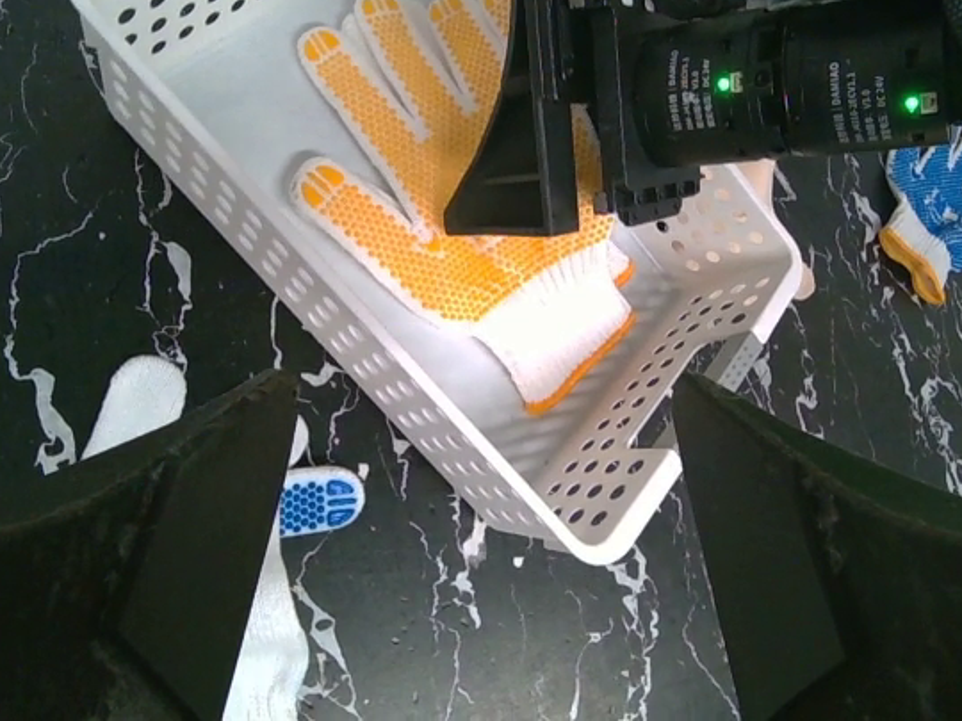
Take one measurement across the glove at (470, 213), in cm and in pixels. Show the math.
Actual span ≈ 22.3 cm
Edge pixels: (354, 13), (571, 387)
Span in the image = √((571 − 354)² + (387 − 13)²) = 432 px
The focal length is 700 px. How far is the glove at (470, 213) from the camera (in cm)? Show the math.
Distance = focal length × actual span ÷ span in the image = 700 × 22.3 ÷ 432 = 36.1 cm
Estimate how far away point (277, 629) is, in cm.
23.3
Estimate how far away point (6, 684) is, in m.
0.065
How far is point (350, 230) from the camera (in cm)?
33.0
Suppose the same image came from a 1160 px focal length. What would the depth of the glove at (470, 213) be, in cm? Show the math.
Distance = focal length × actual span ÷ span in the image = 1160 × 22.3 ÷ 432 = 59.9 cm
